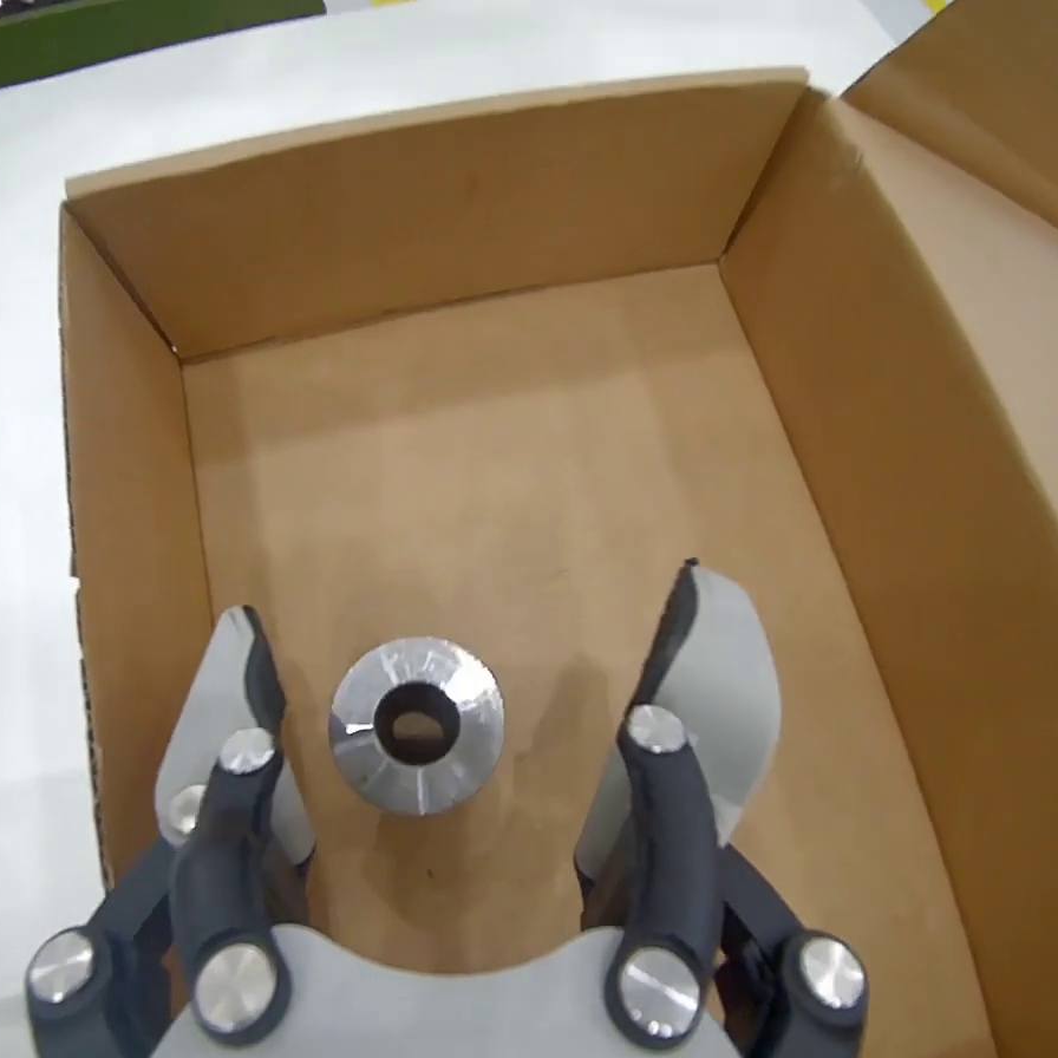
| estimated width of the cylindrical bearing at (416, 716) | 37 millimeters |
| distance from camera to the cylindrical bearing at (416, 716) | 125 millimeters |
